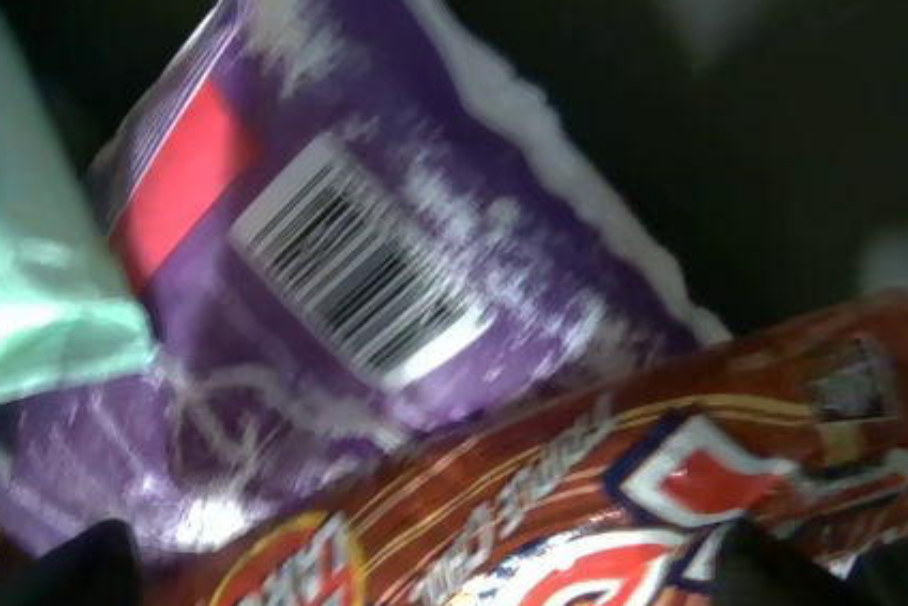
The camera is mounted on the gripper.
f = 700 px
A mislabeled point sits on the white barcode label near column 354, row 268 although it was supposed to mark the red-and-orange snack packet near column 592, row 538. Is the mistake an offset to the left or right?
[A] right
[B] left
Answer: B
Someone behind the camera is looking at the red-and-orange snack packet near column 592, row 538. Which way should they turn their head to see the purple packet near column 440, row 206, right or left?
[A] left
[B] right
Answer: A
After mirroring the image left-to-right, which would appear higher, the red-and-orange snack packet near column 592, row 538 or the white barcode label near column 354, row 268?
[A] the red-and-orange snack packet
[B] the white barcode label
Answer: B
